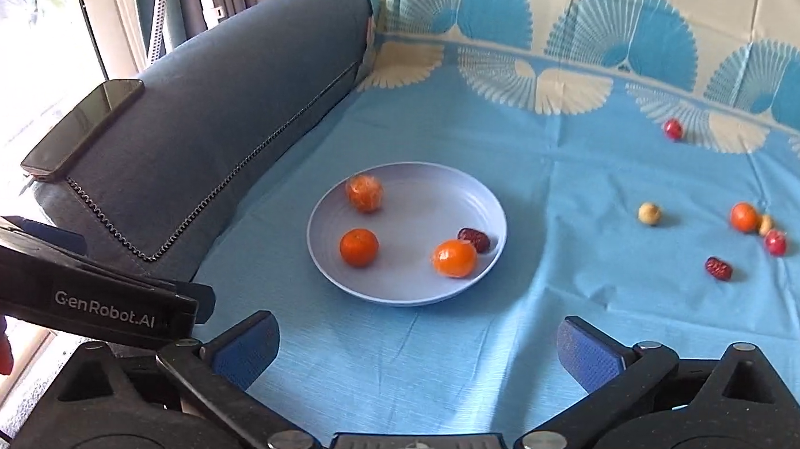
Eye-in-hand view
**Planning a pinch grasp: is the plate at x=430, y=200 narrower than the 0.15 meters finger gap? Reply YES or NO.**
NO

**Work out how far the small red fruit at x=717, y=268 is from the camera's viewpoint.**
about 373 millimeters

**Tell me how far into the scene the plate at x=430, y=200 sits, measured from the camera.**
about 476 millimeters

